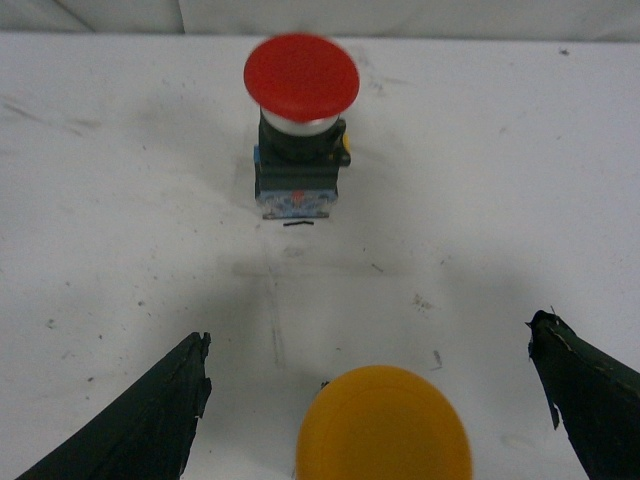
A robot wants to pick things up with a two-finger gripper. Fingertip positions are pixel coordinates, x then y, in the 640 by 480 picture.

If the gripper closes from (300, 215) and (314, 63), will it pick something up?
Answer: Yes

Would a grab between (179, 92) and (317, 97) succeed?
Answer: No

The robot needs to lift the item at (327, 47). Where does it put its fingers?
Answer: [[221, 124], [374, 134]]

